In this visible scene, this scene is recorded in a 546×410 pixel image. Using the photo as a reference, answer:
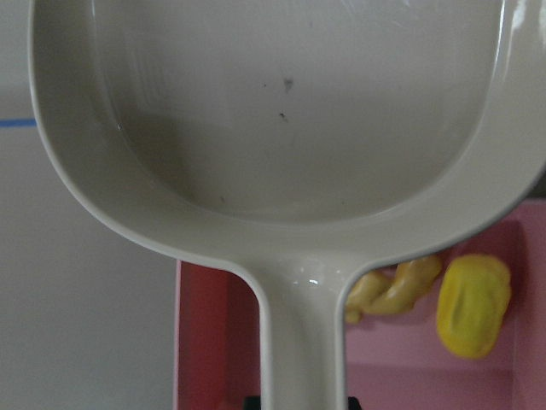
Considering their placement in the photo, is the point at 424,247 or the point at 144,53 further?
the point at 144,53

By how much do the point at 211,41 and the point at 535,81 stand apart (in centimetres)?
14.2

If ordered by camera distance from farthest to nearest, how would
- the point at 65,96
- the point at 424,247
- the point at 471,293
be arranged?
the point at 471,293 > the point at 65,96 > the point at 424,247

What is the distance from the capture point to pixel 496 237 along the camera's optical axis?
15.31 inches

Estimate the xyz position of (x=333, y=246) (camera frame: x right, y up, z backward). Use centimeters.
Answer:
(2.3, -1.5, -15.1)

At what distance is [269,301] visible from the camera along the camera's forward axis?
135mm

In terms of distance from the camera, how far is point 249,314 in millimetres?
452

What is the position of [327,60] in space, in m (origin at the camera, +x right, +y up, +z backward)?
(0.025, 0.069, -0.188)

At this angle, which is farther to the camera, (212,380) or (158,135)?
(212,380)

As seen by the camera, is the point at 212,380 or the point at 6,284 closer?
the point at 212,380

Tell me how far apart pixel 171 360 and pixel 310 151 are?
39.0 cm

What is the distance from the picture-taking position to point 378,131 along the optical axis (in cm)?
18.4

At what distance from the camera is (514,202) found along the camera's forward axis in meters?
0.133

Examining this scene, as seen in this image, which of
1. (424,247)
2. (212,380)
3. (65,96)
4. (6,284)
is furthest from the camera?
(6,284)

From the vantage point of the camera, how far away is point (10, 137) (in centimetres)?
53.2

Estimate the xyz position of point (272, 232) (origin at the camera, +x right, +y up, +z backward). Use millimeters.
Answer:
(0, -11, -174)

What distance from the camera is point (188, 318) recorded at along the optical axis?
37.1 cm

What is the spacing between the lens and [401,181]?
18.0cm

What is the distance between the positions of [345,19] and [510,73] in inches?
2.96

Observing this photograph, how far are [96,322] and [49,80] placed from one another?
1.328ft

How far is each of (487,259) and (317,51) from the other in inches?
10.76

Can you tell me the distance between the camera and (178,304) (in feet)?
1.163

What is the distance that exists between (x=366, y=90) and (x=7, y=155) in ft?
1.749
